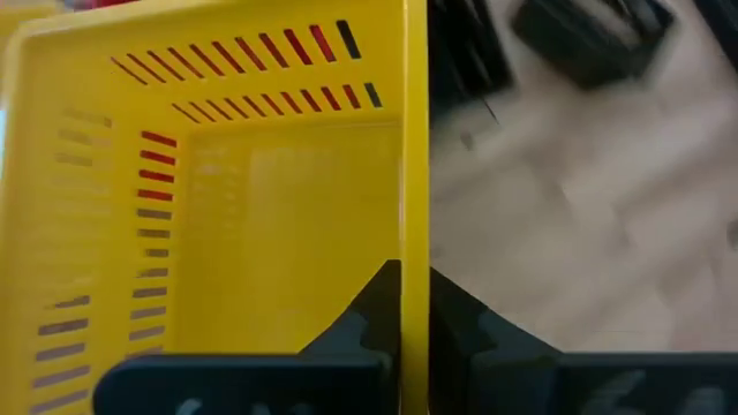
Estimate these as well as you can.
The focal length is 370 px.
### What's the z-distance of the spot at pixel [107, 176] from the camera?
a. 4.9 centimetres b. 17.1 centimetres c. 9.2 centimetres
b. 17.1 centimetres

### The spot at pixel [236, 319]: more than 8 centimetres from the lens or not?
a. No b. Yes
b. Yes

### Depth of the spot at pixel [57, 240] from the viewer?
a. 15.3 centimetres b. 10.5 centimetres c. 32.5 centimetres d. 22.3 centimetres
a. 15.3 centimetres

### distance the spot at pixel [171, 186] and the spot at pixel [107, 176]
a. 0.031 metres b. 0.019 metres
a. 0.031 metres

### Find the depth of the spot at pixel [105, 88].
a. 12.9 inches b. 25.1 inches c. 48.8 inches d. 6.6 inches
d. 6.6 inches

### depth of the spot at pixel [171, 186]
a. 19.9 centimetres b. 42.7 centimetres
a. 19.9 centimetres

